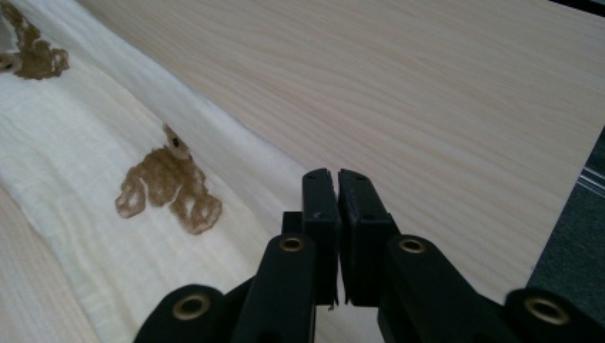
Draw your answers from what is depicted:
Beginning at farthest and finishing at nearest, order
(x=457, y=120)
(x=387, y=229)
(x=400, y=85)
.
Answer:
1. (x=400, y=85)
2. (x=457, y=120)
3. (x=387, y=229)

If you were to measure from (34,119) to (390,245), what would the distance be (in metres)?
0.256

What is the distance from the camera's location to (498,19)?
0.285 meters

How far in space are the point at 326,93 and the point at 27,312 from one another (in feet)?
0.677

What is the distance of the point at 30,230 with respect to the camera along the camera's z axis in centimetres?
16.5

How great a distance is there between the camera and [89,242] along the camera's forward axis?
16.1 cm

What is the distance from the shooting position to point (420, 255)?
0.217 ft

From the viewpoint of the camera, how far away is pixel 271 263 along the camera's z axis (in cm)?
6.4

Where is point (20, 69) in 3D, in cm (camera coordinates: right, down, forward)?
(-21.7, -7.9, 23.8)

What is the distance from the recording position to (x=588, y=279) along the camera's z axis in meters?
0.742

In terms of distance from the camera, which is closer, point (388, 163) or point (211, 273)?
point (211, 273)

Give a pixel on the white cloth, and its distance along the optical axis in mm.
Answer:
[63, 179], 185 mm

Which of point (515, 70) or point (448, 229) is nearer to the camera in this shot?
point (448, 229)

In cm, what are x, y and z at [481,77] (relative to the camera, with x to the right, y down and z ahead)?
(13.8, -7.2, 23.6)

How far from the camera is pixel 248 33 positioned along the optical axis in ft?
0.899

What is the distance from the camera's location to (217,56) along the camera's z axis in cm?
25.4

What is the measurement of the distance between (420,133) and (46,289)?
22.3 centimetres

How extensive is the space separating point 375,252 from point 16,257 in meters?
0.184
